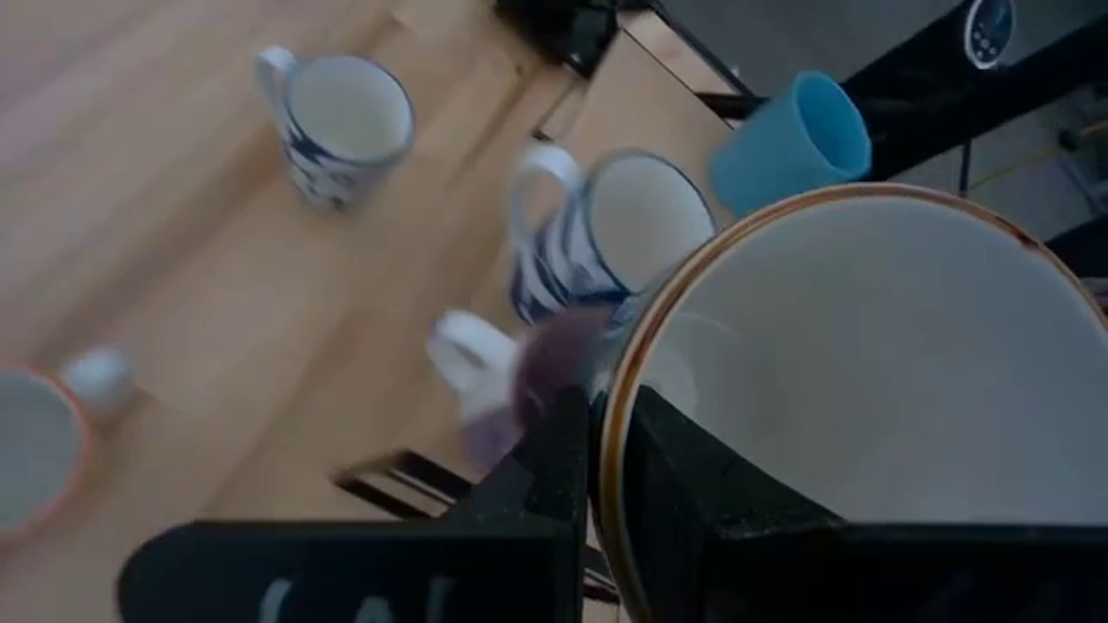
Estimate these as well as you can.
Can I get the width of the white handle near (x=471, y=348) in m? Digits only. 0.033
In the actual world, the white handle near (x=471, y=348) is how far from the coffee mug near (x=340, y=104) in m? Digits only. 0.231
